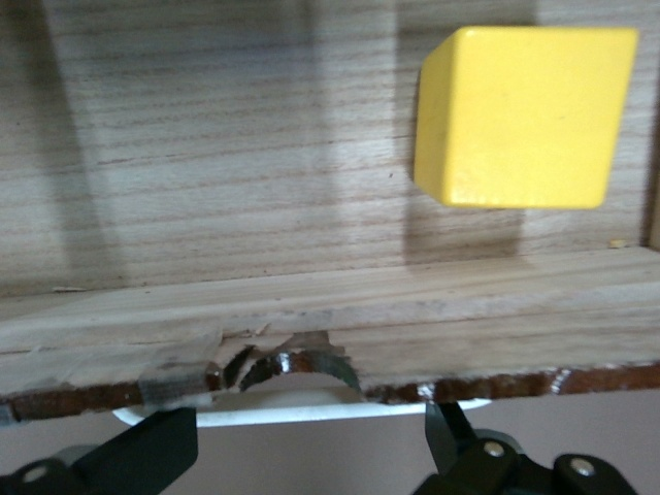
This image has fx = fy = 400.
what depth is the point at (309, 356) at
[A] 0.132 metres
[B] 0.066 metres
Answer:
[A]
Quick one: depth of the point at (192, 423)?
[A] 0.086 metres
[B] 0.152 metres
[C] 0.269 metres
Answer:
[B]
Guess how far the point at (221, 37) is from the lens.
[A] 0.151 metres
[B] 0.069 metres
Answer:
[A]
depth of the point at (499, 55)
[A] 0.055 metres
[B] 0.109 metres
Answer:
[B]
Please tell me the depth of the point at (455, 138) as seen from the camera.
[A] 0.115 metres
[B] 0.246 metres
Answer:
[A]
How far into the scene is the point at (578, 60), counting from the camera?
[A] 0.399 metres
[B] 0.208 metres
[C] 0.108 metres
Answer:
[C]
